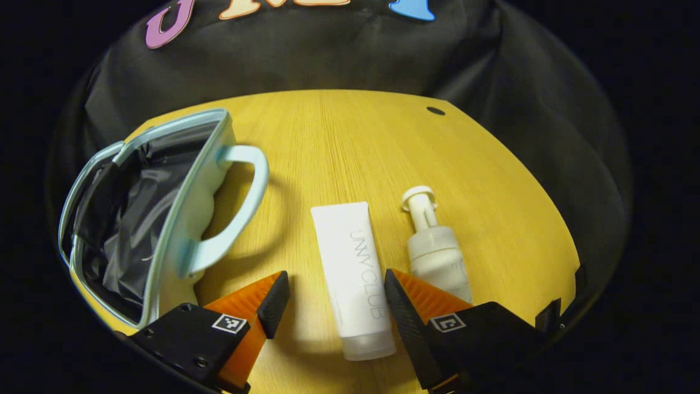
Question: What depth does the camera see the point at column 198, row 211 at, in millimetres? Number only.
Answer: 127

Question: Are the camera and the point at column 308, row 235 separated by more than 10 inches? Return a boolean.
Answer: false

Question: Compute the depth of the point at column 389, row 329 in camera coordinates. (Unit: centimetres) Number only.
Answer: 10.8

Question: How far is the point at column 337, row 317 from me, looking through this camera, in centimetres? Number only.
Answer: 11.3

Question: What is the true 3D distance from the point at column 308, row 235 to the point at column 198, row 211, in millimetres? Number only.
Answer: 103

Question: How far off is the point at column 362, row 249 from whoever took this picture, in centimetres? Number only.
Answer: 14.7

